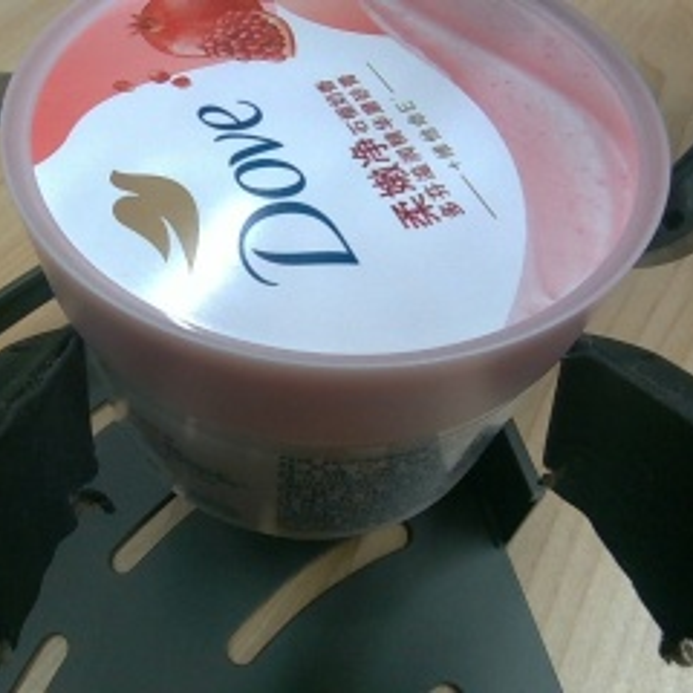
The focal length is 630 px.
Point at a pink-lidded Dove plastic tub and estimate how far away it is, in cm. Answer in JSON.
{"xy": [342, 186], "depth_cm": 7.5}
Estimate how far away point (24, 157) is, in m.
0.078
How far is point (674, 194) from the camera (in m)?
0.097
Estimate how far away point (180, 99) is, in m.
0.084
